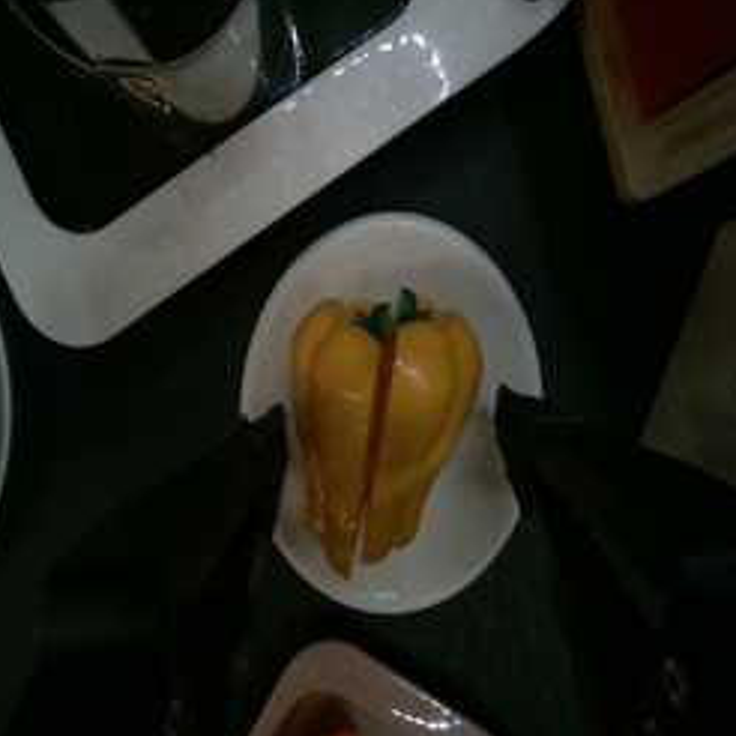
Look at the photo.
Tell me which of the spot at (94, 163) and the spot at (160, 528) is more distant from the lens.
The spot at (94, 163)
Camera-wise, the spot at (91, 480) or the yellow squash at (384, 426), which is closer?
The yellow squash at (384, 426)
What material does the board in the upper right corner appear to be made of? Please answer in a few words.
Light-coloured wood
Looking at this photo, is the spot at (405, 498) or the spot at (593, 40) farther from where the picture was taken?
The spot at (593, 40)
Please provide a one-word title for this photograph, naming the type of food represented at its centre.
Pepper
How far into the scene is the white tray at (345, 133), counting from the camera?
0.126 meters
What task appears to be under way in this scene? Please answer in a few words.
Gripping an object on a plate
